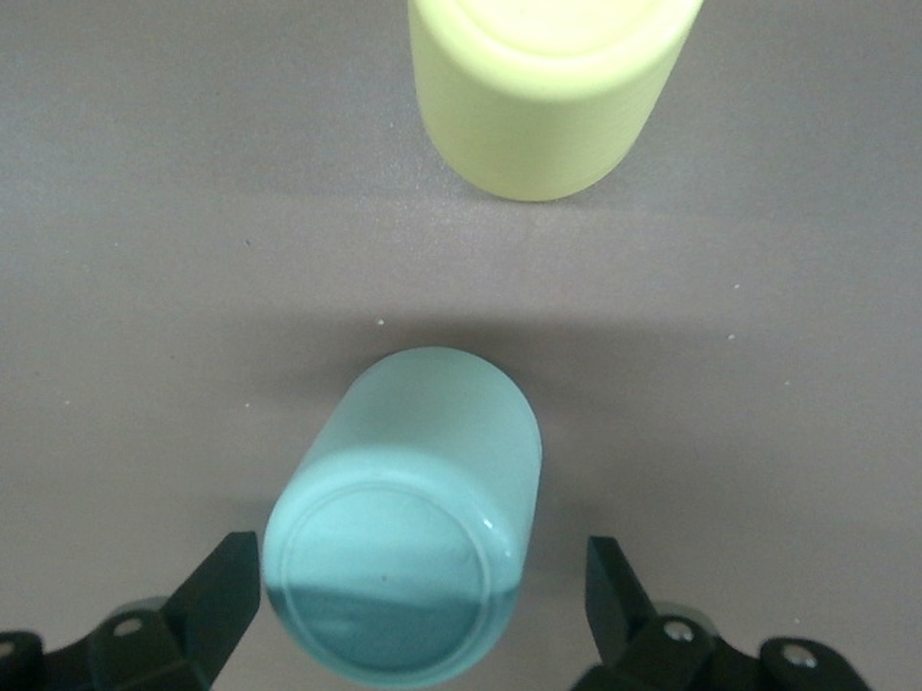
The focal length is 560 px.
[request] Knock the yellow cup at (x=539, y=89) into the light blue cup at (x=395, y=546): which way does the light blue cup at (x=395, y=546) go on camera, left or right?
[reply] left
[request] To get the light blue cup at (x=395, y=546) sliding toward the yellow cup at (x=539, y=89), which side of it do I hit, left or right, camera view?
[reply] left
